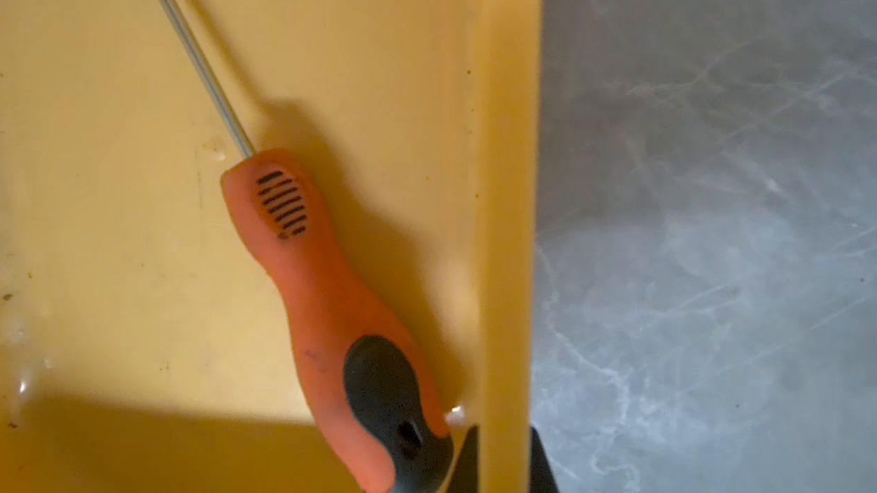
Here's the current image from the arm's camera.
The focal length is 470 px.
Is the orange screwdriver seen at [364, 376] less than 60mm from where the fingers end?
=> yes
